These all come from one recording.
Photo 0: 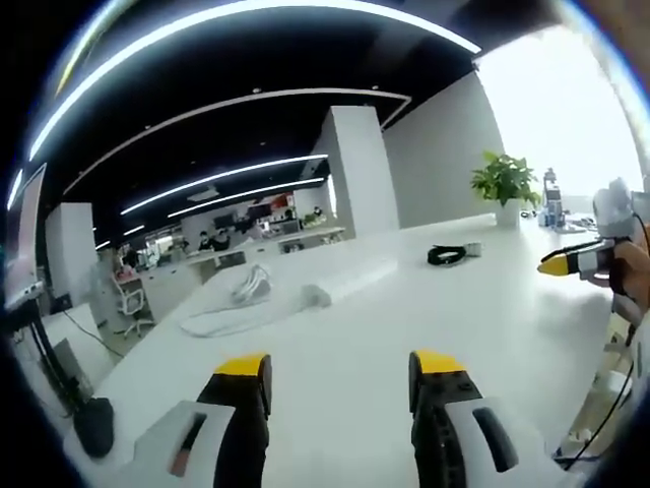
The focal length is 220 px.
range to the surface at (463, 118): 190.4 centimetres
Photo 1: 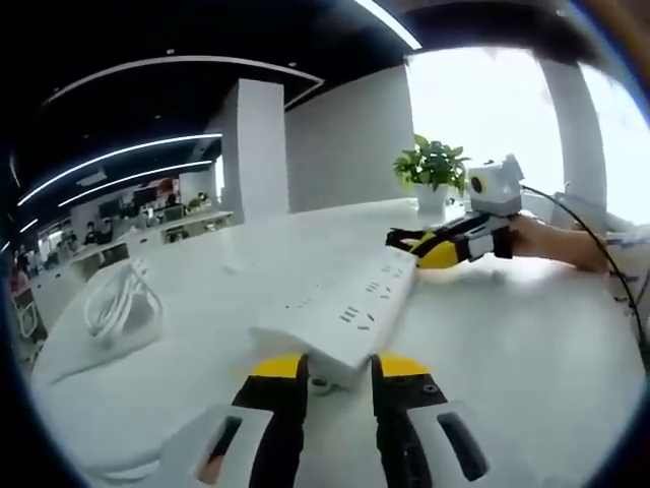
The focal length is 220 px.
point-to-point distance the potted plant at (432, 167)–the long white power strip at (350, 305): 86.3 centimetres
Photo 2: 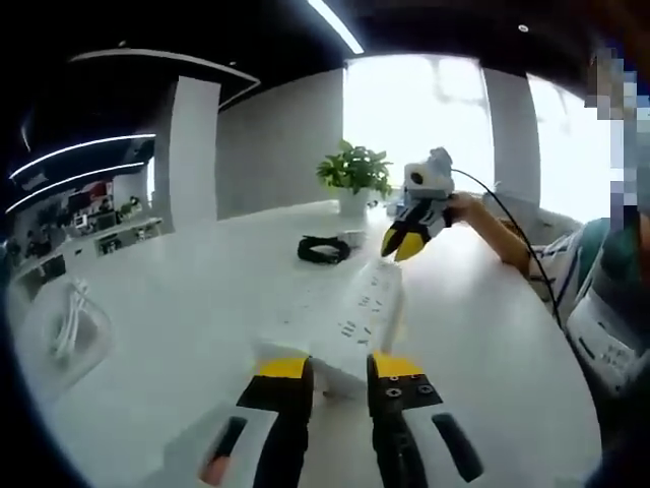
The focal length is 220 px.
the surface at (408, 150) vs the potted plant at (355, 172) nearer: the potted plant at (355, 172)
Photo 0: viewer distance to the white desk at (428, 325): 23.7 centimetres
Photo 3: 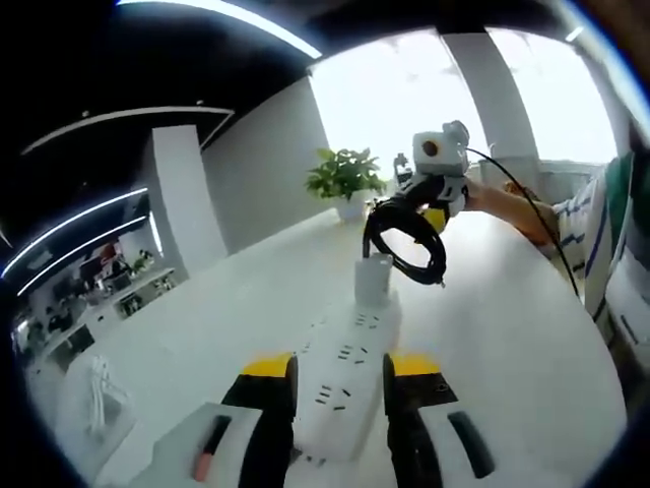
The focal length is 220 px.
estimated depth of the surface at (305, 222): 131.2 centimetres
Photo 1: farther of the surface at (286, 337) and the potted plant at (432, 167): the potted plant at (432, 167)
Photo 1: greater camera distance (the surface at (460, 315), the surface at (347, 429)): the surface at (460, 315)
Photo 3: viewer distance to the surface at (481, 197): 27.4 centimetres
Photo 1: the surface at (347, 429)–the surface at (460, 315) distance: 14.9 centimetres
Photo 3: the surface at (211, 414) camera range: 4.8 centimetres
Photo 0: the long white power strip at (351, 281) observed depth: 39.6 centimetres
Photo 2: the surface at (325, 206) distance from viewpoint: 137.1 centimetres
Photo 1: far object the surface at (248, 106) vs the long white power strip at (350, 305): the surface at (248, 106)
